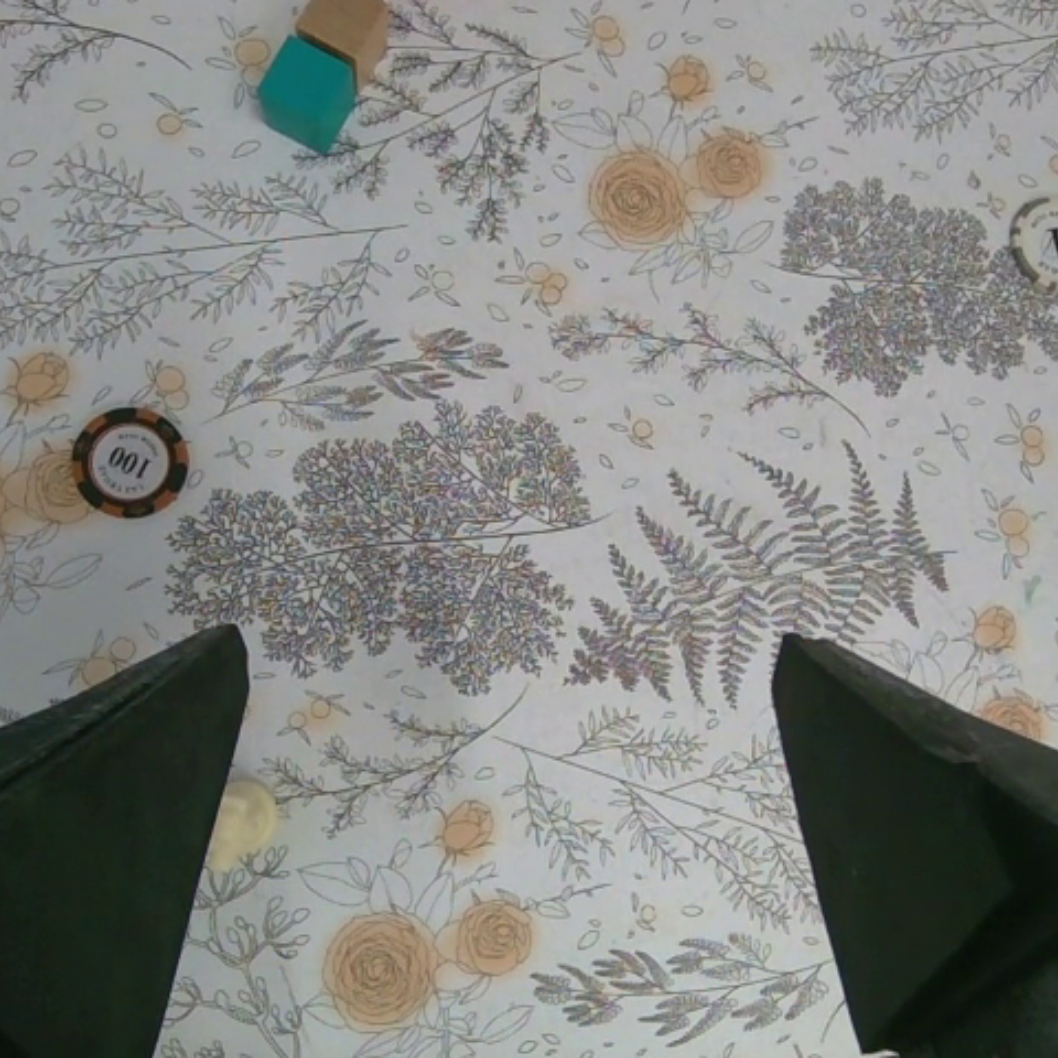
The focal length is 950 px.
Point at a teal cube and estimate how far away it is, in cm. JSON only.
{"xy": [307, 89], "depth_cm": 33.3}
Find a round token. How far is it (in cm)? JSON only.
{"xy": [131, 450], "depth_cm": 33.4}
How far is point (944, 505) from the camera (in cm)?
37.5
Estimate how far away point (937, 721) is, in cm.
10.4
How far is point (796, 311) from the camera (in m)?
0.375
